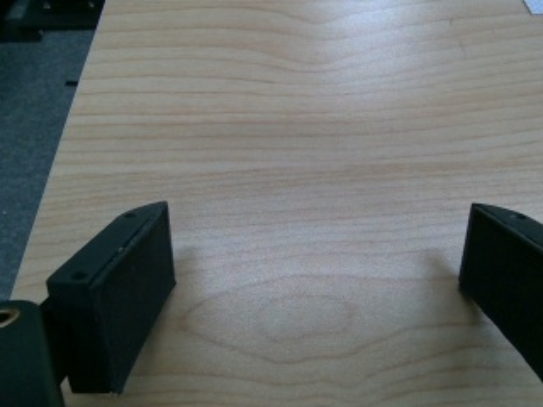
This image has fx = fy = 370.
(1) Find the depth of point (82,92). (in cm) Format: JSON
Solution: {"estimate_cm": 13.9}
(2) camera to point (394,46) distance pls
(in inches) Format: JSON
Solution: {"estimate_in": 5.7}
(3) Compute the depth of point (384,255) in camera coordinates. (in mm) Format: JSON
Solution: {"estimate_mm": 105}
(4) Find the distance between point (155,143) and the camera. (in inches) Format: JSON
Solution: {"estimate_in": 5.0}
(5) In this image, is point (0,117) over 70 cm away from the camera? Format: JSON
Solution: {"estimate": true}
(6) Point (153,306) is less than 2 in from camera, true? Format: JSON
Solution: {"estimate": false}
